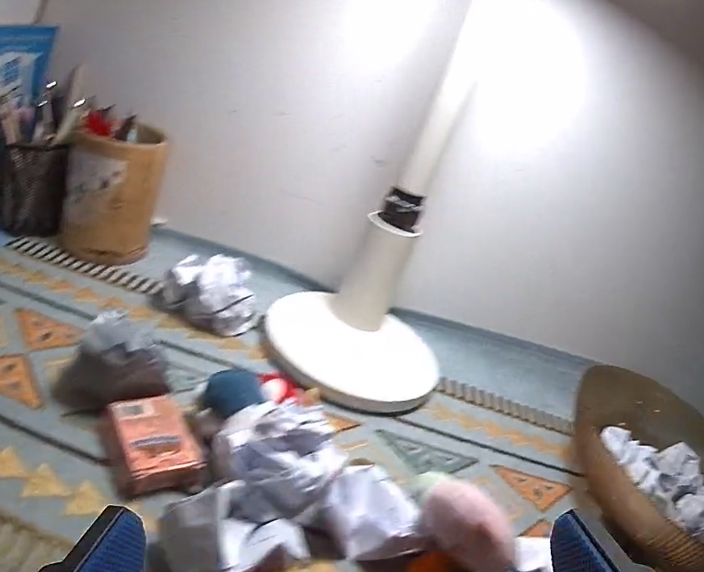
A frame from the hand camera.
Can you tell how far pixel x=602, y=173 is from the camera?
Options: 458 millimetres | 740 millimetres
458 millimetres
how far is pixel x=336, y=69 from pixel x=397, y=195 in real life
Options: 213 millimetres | 63 millimetres | 95 millimetres | 142 millimetres
142 millimetres
How much distance separates the camera from pixel x=336, y=69?
Options: 265 millimetres | 731 millimetres | 1215 millimetres | 440 millimetres
440 millimetres
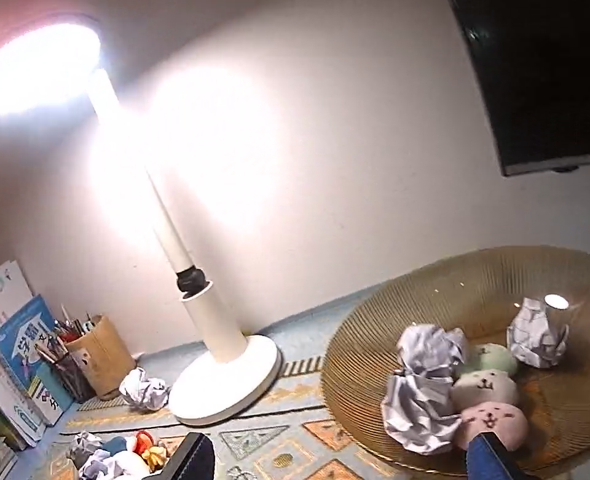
Can you tell how far pixel x=236, y=407 is from the camera?
Options: 766 millimetres | 377 millimetres | 265 millimetres | 538 millimetres
377 millimetres
how far is pixel x=134, y=98 from pixel x=380, y=400 in real life
Options: 474 millimetres | 255 millimetres
474 millimetres
How much distance separates the camera from pixel x=70, y=205?
Options: 992 millimetres | 549 millimetres | 1791 millimetres | 3235 millimetres
549 millimetres
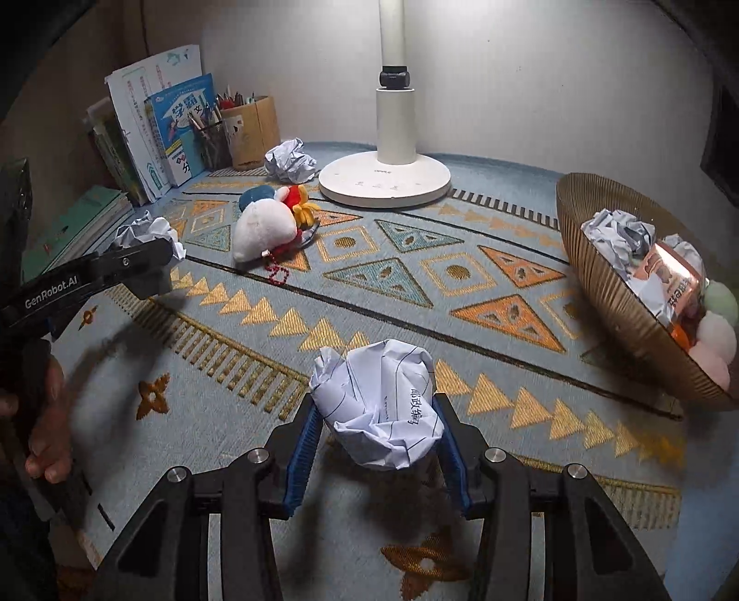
Can you tell how far pixel x=136, y=257 is from the camera?
Options: 127 millimetres | 83 millimetres | 54 millimetres | 35 millimetres
127 millimetres
how far is pixel x=161, y=149 from pixel x=251, y=130 in real life
Options: 198 millimetres | 113 millimetres
198 millimetres
How much distance separates the camera from pixel x=455, y=265?
Options: 152 millimetres | 107 millimetres | 216 millimetres | 75 millimetres
216 millimetres
